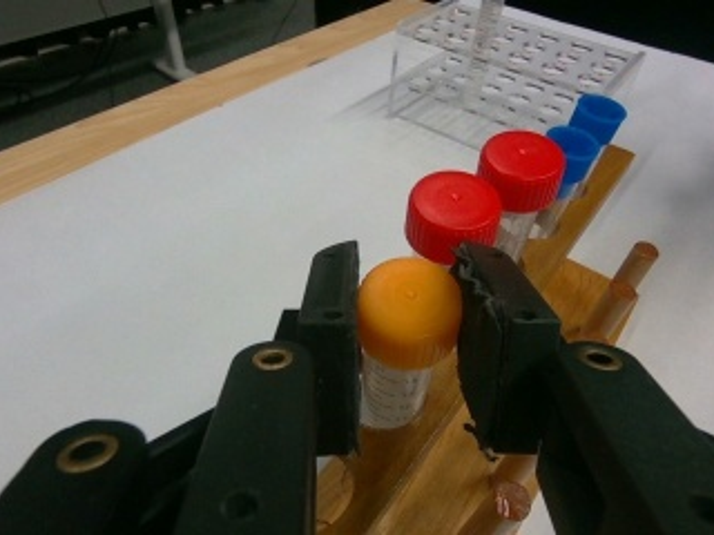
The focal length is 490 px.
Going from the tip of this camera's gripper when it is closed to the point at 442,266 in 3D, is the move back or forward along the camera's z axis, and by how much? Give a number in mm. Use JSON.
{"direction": "back", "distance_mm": 17}

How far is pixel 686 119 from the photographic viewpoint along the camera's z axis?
0.410m

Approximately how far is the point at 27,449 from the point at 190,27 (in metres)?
2.350

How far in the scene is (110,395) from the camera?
0.215m

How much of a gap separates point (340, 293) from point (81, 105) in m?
1.904

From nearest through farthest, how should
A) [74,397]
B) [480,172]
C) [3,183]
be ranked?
[480,172], [74,397], [3,183]

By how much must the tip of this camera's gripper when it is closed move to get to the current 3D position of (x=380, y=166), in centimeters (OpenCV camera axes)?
(0.6, -8.0, 23.4)

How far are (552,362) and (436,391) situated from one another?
0.052 m

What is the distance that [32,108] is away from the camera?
162.6 cm

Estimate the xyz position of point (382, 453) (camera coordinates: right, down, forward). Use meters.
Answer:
(0.006, 0.044, 0.113)

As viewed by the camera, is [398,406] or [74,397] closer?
[398,406]

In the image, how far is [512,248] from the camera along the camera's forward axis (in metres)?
0.128

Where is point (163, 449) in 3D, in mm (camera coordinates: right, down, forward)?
(-26, 25, 65)

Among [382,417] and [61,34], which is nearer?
[382,417]

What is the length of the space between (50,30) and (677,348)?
5.968 feet

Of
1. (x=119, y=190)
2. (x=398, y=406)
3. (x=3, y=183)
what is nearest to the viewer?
(x=398, y=406)

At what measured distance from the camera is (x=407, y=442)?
4.24 inches

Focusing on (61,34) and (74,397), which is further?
(61,34)

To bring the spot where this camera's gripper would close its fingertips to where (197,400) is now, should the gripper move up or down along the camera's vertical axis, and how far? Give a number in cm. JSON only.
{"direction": "down", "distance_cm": 5.1}

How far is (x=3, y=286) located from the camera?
0.258m

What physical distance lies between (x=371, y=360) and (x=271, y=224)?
0.218 meters

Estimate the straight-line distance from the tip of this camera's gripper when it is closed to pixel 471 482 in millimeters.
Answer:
103

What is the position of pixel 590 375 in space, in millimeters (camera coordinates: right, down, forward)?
(32, 15, 67)

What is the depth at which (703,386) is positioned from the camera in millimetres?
227

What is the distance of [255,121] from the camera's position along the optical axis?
0.385 metres

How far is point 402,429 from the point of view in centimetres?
11.0

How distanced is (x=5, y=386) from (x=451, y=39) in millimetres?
336
